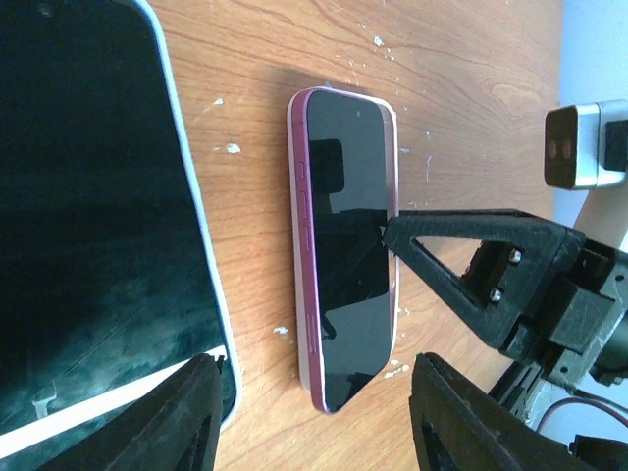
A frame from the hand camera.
the pink phone case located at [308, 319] forward separation from the gripper tips along the tool axis - 0.073 m
the pink phone case left-right offset from the gripper axis - Left by 0.003 m
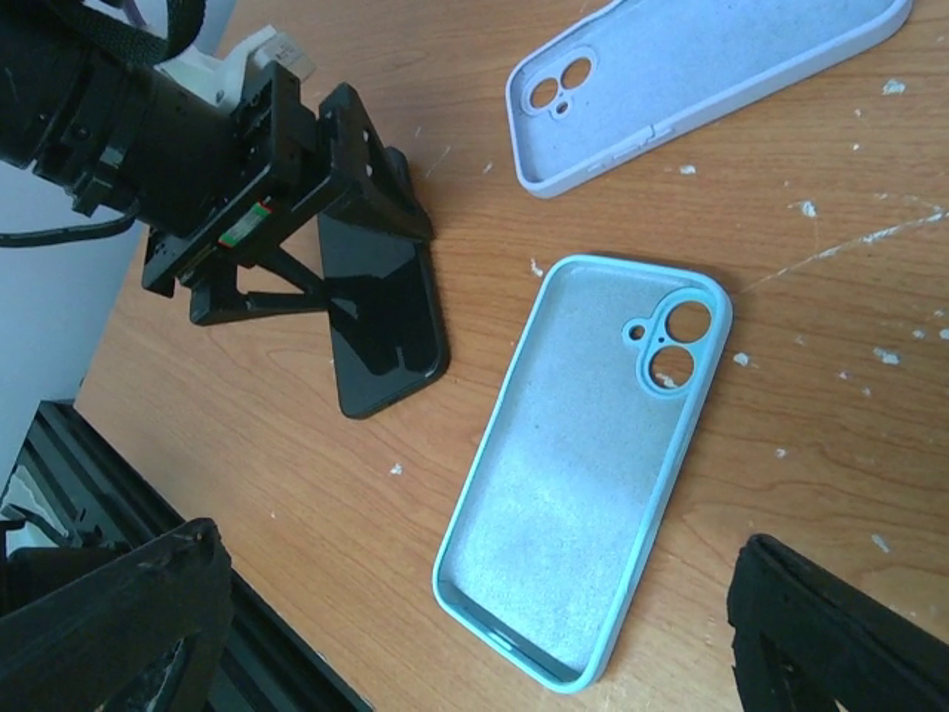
the light-blue case located at [571, 478] forward separation from the gripper tips along the tool axis - 0.102 m
the light-blue case located at [571, 478] left-right offset from the gripper axis - Right by 0.034 m
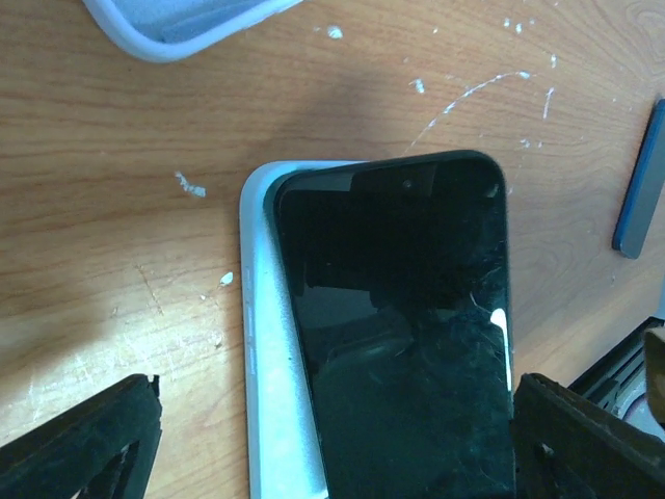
the blue-edged phone located at [645, 186] forward separation from the gripper tips along the tool axis - 0.305 m
the blue-edged phone located at [645, 186] left-right offset from the gripper axis - Right by 0.296 m
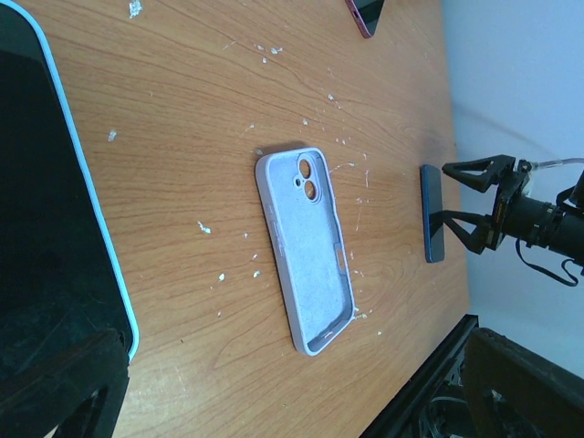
the lilac case located at [303, 224] forward separation from the gripper tips along the tool axis - 0.180 m
the lilac case located at [303, 224] left-right offset from the gripper axis - Right by 0.008 m
